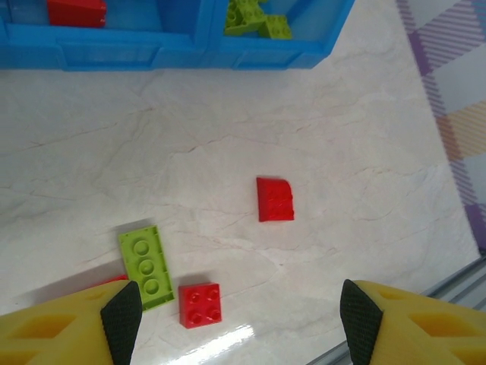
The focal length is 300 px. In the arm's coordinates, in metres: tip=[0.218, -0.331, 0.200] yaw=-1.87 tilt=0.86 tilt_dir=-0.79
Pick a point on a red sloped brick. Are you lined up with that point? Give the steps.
Red sloped brick: pixel (274, 198)
Where the gripper would land if lowered vertically: (134, 280)
Error right in the image ~ 0.125 m
Error up in the image ~ 0.076 m
Image right, in the arm's axes = (cos(yaw), sin(yaw)) = (cos(-1.87), sin(-1.87)) = (-0.295, -0.956)
Image up, in the arm's axes = (-sin(yaw), cos(yaw)) = (0.956, -0.295)
Move = error right * image right + error up * image up = 0.125 * (-0.295, -0.956) + 0.076 * (0.956, -0.295) = (0.036, -0.142) m
Goal = tip + move = (0.218, -0.331) + (0.036, -0.142) = (0.254, -0.473) m
Length of the move = sqrt(0.036**2 + (-0.142)**2) = 0.146 m
Lined up (within 0.02 m)? 0.146 >= 0.02, so no
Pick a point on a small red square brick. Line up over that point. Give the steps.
Small red square brick: pixel (200, 305)
Where the gripper would land if lowered vertically: (134, 280)
Error right in the image ~ 0.051 m
Error up in the image ~ -0.021 m
Image right, in the arm's axes = (cos(yaw), sin(yaw)) = (cos(-1.87), sin(-1.87)) = (-0.295, -0.956)
Image up, in the arm's axes = (-sin(yaw), cos(yaw)) = (0.956, -0.295)
Move = error right * image right + error up * image up = 0.051 * (-0.295, -0.956) + (-0.021) * (0.956, -0.295) = (-0.035, -0.043) m
Goal = tip + move = (0.218, -0.331) + (-0.035, -0.043) = (0.183, -0.374) m
Length of the move = sqrt((-0.035)**2 + (-0.043)**2) = 0.055 m
Lined up to begin with (within 0.02 m)? 0.055 >= 0.02, so no
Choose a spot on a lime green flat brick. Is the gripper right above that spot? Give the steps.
Lime green flat brick: pixel (146, 265)
Where the gripper would land if lowered vertically: (134, 280)
Error right in the image ~ 0.006 m
Error up in the image ~ 0.011 m
Image right, in the arm's axes = (cos(yaw), sin(yaw)) = (cos(-1.87), sin(-1.87)) = (-0.295, -0.956)
Image up, in the arm's axes = (-sin(yaw), cos(yaw)) = (0.956, -0.295)
Move = error right * image right + error up * image up = 0.006 * (-0.295, -0.956) + 0.011 * (0.956, -0.295) = (0.009, -0.009) m
Goal = tip + move = (0.218, -0.331) + (0.009, -0.009) = (0.227, -0.340) m
Length of the move = sqrt(0.009**2 + (-0.009)**2) = 0.013 m
Lined up (within 0.02 m)? 0.013 < 0.02, so yes
